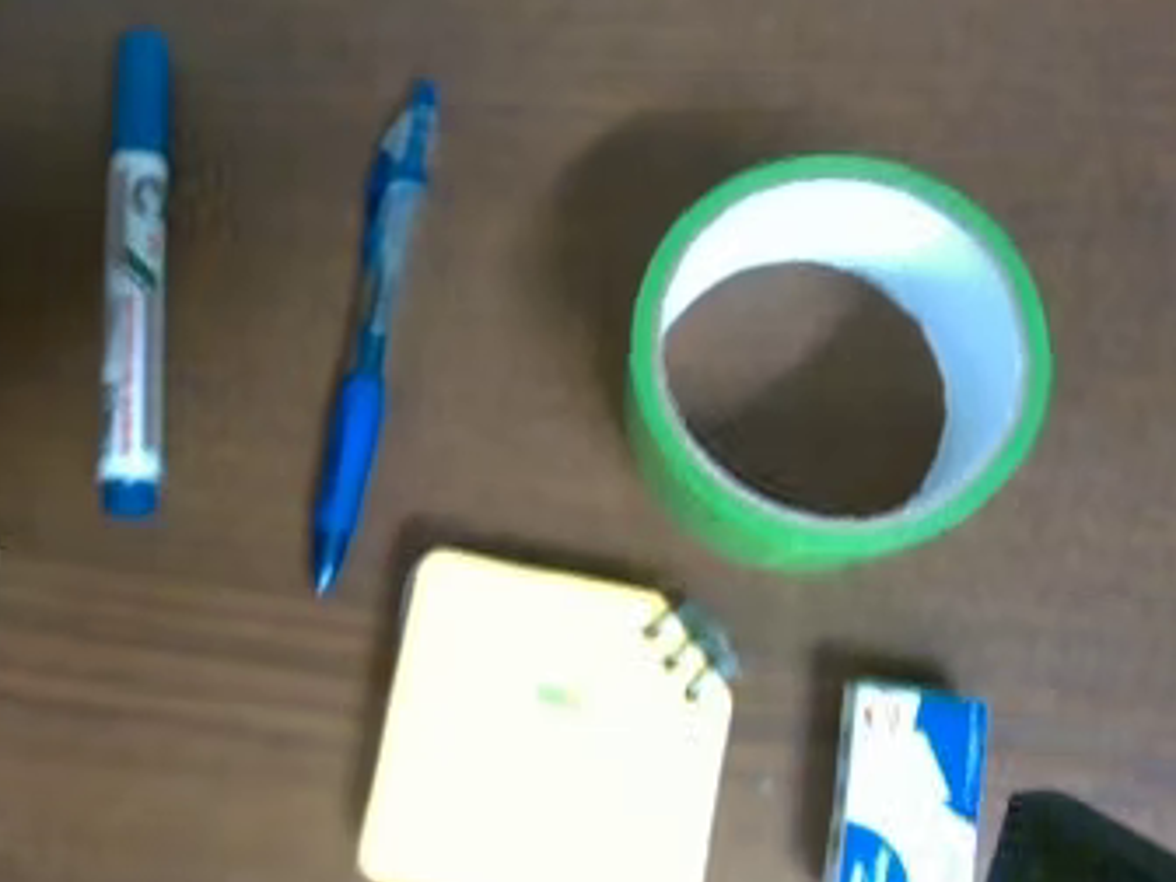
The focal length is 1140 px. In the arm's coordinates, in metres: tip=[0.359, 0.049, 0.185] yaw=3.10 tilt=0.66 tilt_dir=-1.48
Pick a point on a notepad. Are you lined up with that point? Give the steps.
Notepad: at (558, 715)
Spot straight below the gripper: (531, 739)
Gap right in the picture ≈ 0.007 m
Gap up in the picture ≈ 0.006 m
Picture right, in the arm's axes = (cos(yaw), sin(yaw)) = (cos(3.10), sin(3.10)) = (-0.999, 0.042)
Picture up, in the arm's axes = (-sin(yaw), cos(yaw)) = (-0.042, -0.999)
Move = gap right × picture right + gap up × picture up = 0.007 × (-0.999, 0.042) + 0.006 × (-0.042, -0.999) = (-0.007, -0.006) m
Target = tip + move = (0.359, 0.049) + (-0.007, -0.006) = (0.352, 0.043) m
Distance to move = √((-0.007)² + (-0.006)²) = 0.009 m
Lined up (within 0.02 m)? 0.009 < 0.02, so yes
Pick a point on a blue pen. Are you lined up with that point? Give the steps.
Blue pen: at (404, 155)
Spot straight below the gripper: (531, 739)
Gap right in the picture ≈ -0.033 m
Gap up in the picture ≈ 0.155 m
Picture right, in the arm's axes = (cos(yaw), sin(yaw)) = (cos(3.10), sin(3.10)) = (-0.999, 0.042)
Picture up, in the arm's axes = (-sin(yaw), cos(yaw)) = (-0.042, -0.999)
Move = gap right × picture right + gap up × picture up = -0.033 × (-0.999, 0.042) + 0.155 × (-0.042, -0.999) = (0.026, -0.156) m
Target = tip + move = (0.359, 0.049) + (0.026, -0.156) = (0.385, -0.107) m
Distance to move = √(0.026² + (-0.156)²) = 0.158 m
Lined up (within 0.02 m)? 0.158 ≥ 0.02, so no
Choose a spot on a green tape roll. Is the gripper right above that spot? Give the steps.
Green tape roll: at (855, 215)
Spot straight below the gripper: (531, 739)
Gap right in the picture ≈ 0.079 m
Gap up in the picture ≈ 0.122 m
Picture right, in the arm's axes = (cos(yaw), sin(yaw)) = (cos(3.10), sin(3.10)) = (-0.999, 0.042)
Picture up, in the arm's axes = (-sin(yaw), cos(yaw)) = (-0.042, -0.999)
Move = gap right × picture right + gap up × picture up = 0.079 × (-0.999, 0.042) + 0.122 × (-0.042, -0.999) = (-0.084, -0.119) m
Target = tip + move = (0.359, 0.049) + (-0.084, -0.119) = (0.275, -0.070) m
Distance to move = √((-0.084)² + (-0.119)²) = 0.146 m
Lined up (within 0.02 m)? 0.146 ≥ 0.02, so no
